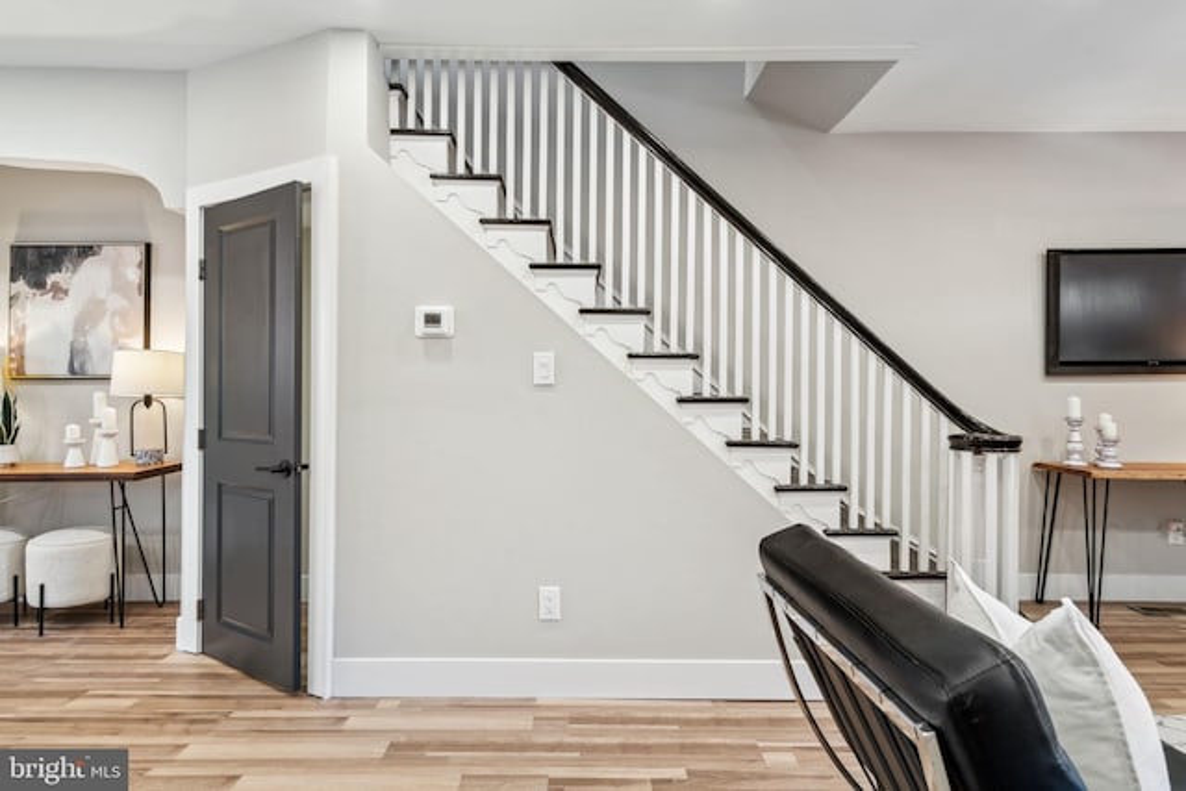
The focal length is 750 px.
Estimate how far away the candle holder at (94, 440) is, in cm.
399.0
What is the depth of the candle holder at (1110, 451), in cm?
410.2
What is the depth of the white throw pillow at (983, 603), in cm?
123.2
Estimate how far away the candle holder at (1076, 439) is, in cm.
419.9
